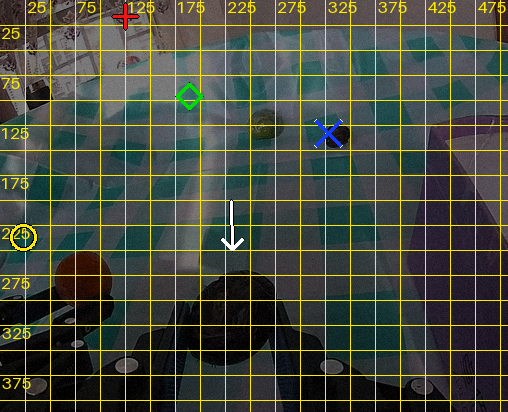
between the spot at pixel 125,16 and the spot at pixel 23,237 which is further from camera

The spot at pixel 125,16 is farther.

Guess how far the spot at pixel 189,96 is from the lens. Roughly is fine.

Around 0.53 m.

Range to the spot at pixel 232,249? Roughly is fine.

Maybe 0.28 m.

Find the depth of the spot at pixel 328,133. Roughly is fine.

It's about 0.42 m away.

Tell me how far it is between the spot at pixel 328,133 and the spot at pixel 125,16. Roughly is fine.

approx 1.13 m

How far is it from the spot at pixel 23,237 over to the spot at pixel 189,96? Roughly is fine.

0.38 m

